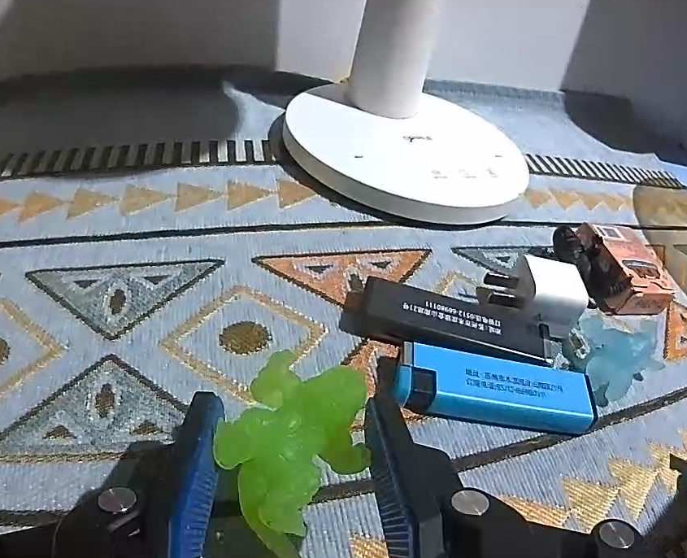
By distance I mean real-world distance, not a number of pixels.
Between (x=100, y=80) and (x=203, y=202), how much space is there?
164mm

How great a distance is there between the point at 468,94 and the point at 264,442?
1.200 feet

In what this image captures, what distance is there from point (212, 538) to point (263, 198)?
0.169 metres

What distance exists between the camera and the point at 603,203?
32.7 centimetres

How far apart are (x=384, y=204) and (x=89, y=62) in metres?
0.239

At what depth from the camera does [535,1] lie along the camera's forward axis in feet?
1.162

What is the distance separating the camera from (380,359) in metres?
0.187

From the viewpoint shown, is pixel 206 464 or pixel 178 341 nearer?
pixel 206 464

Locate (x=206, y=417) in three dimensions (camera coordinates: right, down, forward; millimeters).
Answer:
(-30, 30, 103)

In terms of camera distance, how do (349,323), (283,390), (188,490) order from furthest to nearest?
(349,323) > (283,390) > (188,490)

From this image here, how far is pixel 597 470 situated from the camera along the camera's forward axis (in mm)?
163

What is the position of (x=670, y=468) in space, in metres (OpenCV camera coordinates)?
(0.141, 0.079, 0.168)

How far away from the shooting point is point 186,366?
166 millimetres

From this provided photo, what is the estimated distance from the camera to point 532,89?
0.416 meters

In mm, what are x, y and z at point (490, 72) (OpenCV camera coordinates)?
(131, -177, 394)

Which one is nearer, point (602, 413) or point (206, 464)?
point (206, 464)

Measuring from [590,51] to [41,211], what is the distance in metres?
0.469

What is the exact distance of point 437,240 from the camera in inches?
9.85

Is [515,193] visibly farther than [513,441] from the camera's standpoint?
Yes

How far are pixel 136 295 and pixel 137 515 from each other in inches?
5.12

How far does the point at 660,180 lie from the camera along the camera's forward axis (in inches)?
15.53

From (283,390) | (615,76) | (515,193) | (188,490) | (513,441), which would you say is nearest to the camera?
(188,490)

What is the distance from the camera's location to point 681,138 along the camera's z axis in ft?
1.658
